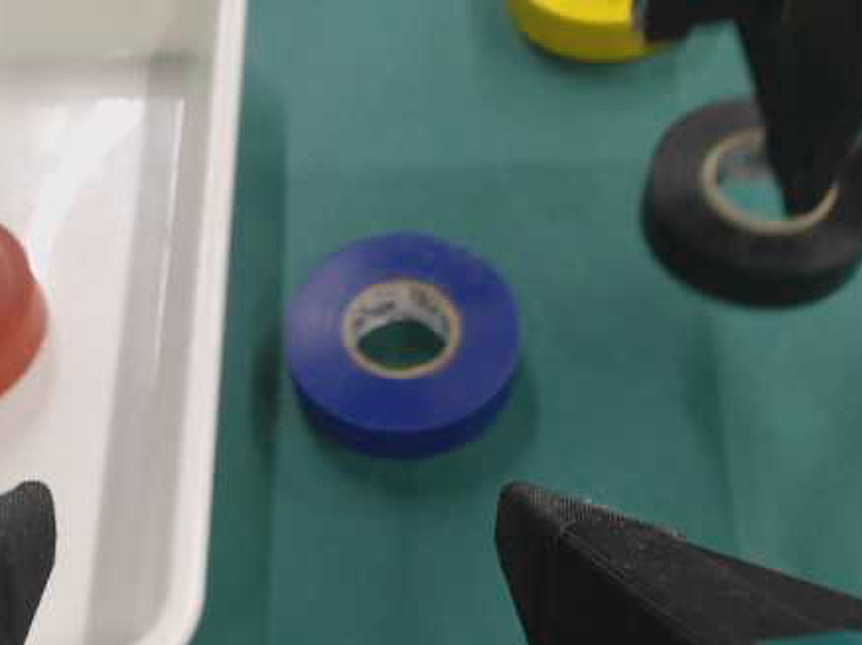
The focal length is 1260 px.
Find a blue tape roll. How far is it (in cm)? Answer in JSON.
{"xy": [419, 413], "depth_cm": 38.3}
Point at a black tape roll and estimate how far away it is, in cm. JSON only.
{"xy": [730, 255], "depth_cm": 32.4}
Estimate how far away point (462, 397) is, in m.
0.384
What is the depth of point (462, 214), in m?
0.439
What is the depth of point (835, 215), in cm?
32.0
